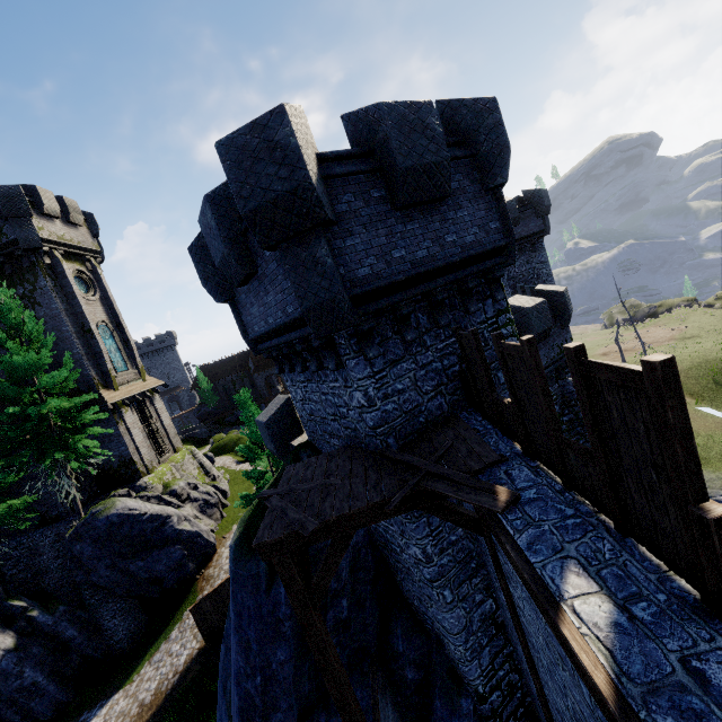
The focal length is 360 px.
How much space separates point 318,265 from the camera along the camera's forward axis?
6332 millimetres

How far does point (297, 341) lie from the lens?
8.01 metres

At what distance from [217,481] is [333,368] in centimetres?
2851

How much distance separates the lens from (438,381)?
8.08 meters

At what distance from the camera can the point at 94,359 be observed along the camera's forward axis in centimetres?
2469

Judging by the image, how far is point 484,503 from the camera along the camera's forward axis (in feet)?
15.5

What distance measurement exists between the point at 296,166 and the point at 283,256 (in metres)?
1.46

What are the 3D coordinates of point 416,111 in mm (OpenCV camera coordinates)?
(1065, -4764, 6883)

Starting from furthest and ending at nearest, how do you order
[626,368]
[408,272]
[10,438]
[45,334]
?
[45,334], [10,438], [408,272], [626,368]

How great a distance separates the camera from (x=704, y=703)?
2273 millimetres

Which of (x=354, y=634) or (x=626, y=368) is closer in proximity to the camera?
(x=626, y=368)

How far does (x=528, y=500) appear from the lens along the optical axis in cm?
468

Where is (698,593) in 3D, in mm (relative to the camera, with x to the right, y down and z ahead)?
(2707, 1867, 2893)

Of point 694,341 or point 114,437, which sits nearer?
point 114,437

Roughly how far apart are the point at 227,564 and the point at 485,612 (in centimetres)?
1915

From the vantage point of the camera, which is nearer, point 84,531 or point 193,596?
point 84,531

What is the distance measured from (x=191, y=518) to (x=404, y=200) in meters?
23.6

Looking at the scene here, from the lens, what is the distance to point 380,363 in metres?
7.37

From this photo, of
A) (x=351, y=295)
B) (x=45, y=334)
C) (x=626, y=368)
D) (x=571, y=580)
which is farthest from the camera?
(x=45, y=334)

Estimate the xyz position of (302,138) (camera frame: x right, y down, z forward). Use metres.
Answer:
(-0.95, -3.66, 5.93)

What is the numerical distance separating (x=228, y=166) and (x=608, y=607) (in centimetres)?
738

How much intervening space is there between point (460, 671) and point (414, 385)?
6764 millimetres

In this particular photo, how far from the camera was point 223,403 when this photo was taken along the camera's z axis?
67000 mm
